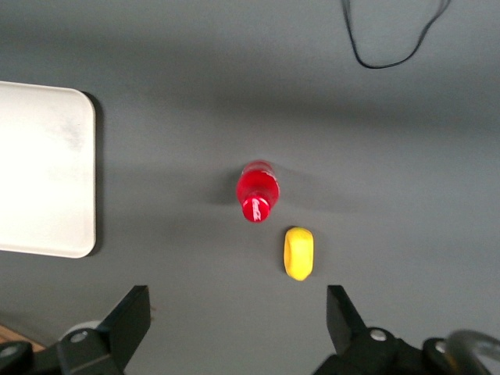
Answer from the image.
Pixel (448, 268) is 0 mm above the table.
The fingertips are 318 mm off the table.
